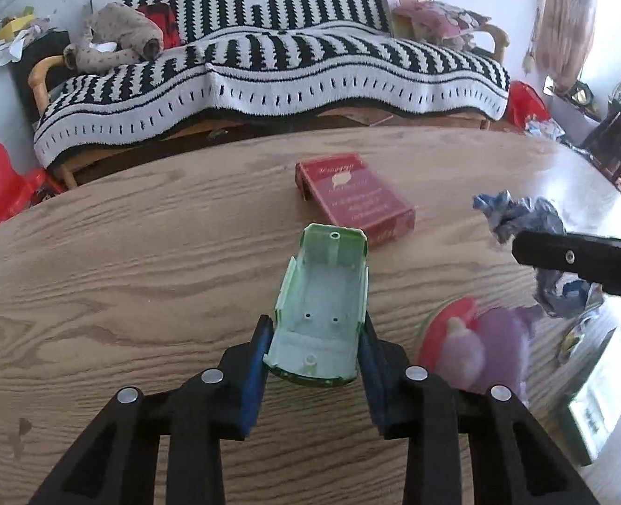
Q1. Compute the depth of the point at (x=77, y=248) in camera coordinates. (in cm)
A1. around 19.7 centimetres

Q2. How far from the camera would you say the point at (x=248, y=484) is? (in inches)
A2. around 4.0 inches

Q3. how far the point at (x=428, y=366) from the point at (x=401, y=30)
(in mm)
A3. around 1341 millimetres

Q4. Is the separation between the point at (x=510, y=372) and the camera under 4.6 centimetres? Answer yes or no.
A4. no

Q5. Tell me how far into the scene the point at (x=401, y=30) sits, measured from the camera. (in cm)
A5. around 92.1 centimetres

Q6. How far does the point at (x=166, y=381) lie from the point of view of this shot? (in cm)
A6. around 13.5 centimetres

